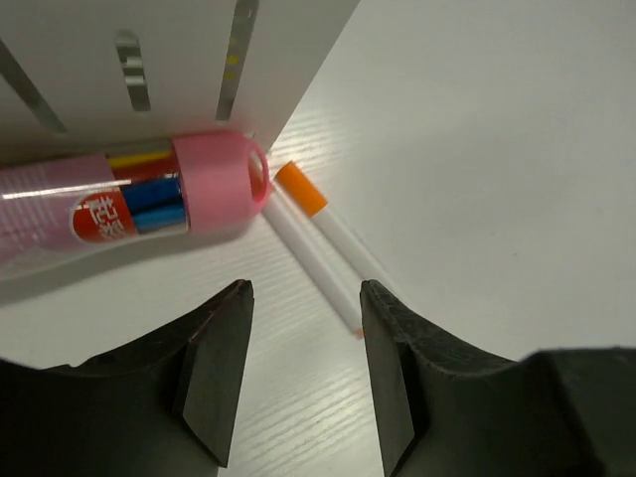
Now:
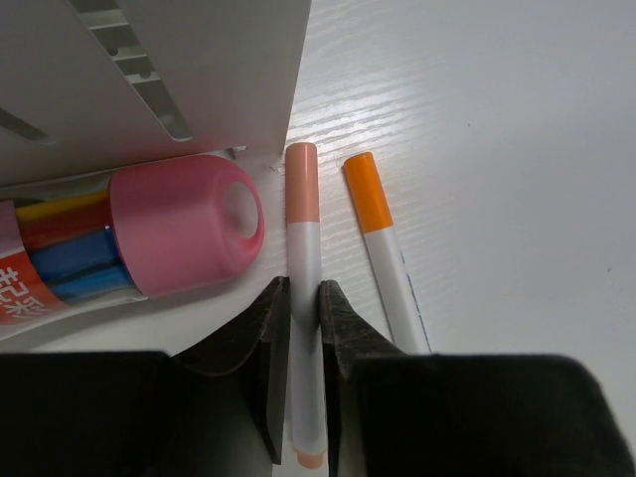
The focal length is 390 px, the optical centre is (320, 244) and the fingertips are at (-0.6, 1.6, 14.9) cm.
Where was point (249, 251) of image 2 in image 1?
[257, 204]
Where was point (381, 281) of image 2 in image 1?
[335, 238]
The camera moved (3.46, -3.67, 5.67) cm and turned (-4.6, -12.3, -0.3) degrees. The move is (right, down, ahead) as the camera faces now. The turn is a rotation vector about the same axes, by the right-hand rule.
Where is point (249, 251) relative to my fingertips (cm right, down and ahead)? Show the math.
Match in image 1: (257, 204)
Lens distortion: small
Without the rotation = (257, 204) rotated by (4.6, 12.3, 0.3) degrees = (341, 172)
Shift in x = 341 − 249 = 92 px
Pixels from centre = 341 − 320 = 21 px
Depth = (focal length × move right − pixels from centre × move ahead) / shift = (390 × 3.46 − 21 × 5.67) / 92 = (1349.4 − 119.07) / 92 = 1230.33 / 92 = 13.4 cm
Right of the camera = (x − centre x) × depth / focal length = (249 − 320) × 13.4 / 390 = -2.4 cm
Down from the camera = (y − centre y) × depth / focal length = (251 − 244) × 13.4 / 390 = 0.2 cm
Offset = (right, down, depth) − fingertips = (-2.4, 0.2, 13.4) − (-0.6, 1.6, 14.9) = (-1.8, -1.4, -1.5) cm
Between the fingers? no
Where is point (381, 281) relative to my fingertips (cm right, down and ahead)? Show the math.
Match in image 1: (335, 238)
Lens distortion: small
Without the rotation = (335, 238) rotated by (4.6, 12.3, 0.3) degrees = (421, 206)
Shift in y = 206 − 281 = -75 px
Pixels from centre = 206 − 244 = -38 px
Depth = (focal length × move down − pixels from centre × move ahead) / shift = (390 × (-3.67) − (-38) × 5.67) / (-75) = (-1431.3 − (-215.46)) / (-75) = -1215.84 / (-75) = 16.2 cm
Right of the camera = (x − centre x) × depth / focal length = (381 − 320) × 16.2 / 390 = 2.5 cm
Down from the camera = (y − centre y) × depth / focal length = (281 − 244) × 16.2 / 390 = 1.5 cm
Offset = (right, down, depth) − fingertips = (2.5, 1.5, 16.2) − (-0.6, 1.6, 14.9) = (3.1, -0.1, 1.3) cm
Between the fingers? maybe
